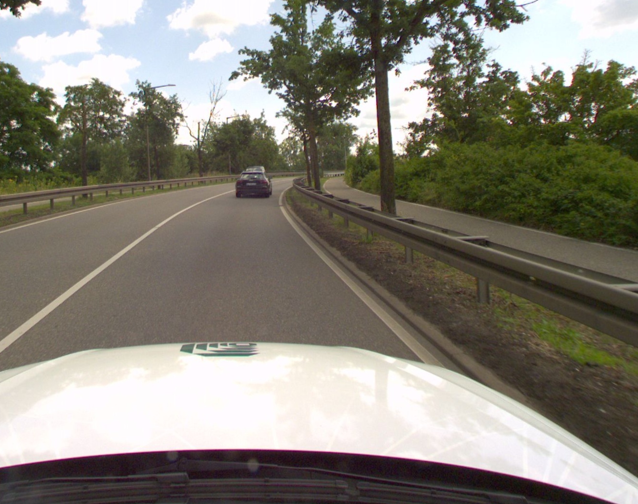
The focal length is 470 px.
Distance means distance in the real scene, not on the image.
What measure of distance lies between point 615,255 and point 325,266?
13.4 feet

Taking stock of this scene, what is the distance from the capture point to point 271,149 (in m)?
75.8

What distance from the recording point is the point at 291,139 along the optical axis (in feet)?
104

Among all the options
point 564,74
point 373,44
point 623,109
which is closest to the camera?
point 373,44

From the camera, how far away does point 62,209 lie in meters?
15.0

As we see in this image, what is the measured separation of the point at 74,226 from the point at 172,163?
37.1 meters

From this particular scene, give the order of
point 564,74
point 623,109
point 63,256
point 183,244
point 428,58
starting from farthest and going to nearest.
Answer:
point 428,58 → point 564,74 → point 623,109 → point 183,244 → point 63,256

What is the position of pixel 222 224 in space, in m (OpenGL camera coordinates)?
(-2.61, 0.67, -12.30)

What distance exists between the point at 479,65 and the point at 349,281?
17.4 meters

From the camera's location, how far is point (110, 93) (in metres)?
51.4

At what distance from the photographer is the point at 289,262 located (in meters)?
7.78

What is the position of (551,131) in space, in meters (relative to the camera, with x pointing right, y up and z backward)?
(6.14, 3.33, -14.17)

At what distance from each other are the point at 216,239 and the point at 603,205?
692cm

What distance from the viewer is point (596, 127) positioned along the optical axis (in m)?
13.7

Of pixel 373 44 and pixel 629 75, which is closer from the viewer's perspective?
pixel 373 44

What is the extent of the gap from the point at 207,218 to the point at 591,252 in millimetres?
9246

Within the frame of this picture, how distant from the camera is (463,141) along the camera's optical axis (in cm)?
2027

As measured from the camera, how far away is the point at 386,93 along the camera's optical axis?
979 centimetres

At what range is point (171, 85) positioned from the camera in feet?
122

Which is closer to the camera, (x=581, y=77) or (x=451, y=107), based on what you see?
(x=581, y=77)

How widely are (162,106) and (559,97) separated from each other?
25.4 metres

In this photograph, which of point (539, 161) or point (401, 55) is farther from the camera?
point (539, 161)

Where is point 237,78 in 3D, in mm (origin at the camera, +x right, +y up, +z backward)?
(-3975, 8307, -21830)
